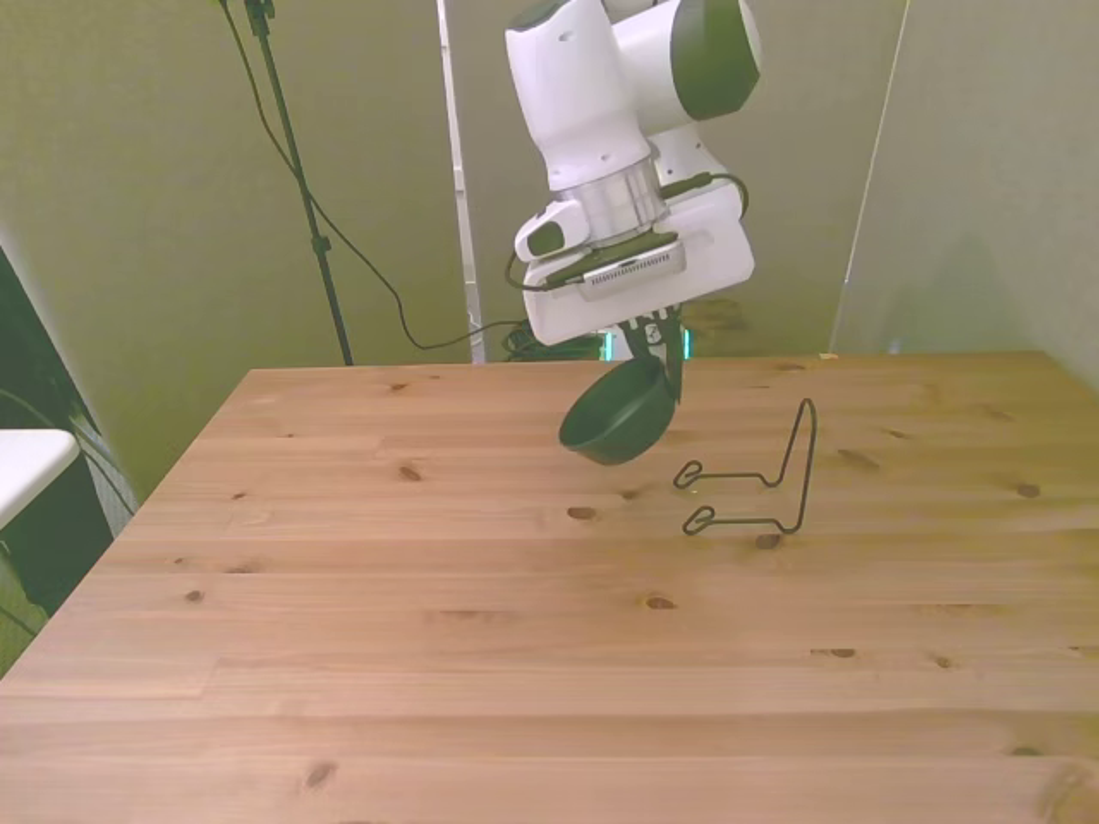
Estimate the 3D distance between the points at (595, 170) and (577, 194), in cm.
2.3
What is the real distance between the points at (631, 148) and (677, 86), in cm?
7.3
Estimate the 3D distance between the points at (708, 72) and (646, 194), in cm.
10.3
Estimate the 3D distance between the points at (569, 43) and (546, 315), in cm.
21.0
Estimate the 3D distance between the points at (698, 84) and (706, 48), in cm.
2.6
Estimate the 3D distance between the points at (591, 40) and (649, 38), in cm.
7.6
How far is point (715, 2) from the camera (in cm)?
51.2
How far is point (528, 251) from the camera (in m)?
0.557
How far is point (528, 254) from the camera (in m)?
0.558
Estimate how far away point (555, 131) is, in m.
0.510
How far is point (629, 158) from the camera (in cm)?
51.8
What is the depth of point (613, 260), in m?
0.573
